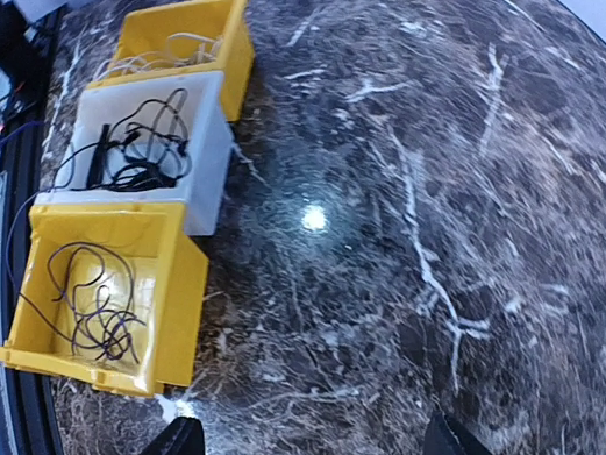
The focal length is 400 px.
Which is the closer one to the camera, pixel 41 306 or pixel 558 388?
pixel 558 388

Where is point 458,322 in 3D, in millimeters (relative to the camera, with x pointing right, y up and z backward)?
(111, -68, -264)

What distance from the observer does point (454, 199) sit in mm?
306

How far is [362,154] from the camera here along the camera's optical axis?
1.105 feet

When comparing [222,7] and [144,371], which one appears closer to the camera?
[144,371]

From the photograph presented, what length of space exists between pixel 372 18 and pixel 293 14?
0.318 feet

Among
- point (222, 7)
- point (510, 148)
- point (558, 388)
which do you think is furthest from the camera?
point (222, 7)

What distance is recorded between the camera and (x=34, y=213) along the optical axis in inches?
10.26

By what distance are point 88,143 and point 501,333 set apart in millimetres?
399

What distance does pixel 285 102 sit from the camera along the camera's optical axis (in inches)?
14.77

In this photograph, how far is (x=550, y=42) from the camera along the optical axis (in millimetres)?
376

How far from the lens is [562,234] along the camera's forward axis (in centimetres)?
27.9

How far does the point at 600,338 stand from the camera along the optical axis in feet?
0.782

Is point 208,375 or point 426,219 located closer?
point 208,375

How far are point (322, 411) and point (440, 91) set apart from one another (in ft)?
0.998

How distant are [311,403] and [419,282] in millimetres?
116

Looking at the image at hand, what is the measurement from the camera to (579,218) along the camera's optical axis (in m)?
0.282

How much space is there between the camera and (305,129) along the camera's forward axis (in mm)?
356

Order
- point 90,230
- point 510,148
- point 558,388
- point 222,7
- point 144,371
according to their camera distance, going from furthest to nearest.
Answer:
point 222,7 → point 510,148 → point 90,230 → point 558,388 → point 144,371

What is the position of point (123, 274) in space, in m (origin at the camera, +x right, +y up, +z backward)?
(-0.151, -0.039, -0.312)

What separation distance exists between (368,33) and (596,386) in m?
0.410

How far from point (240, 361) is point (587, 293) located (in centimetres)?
27.3

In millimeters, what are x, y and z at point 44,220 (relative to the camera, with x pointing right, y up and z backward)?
(-203, 6, -268)
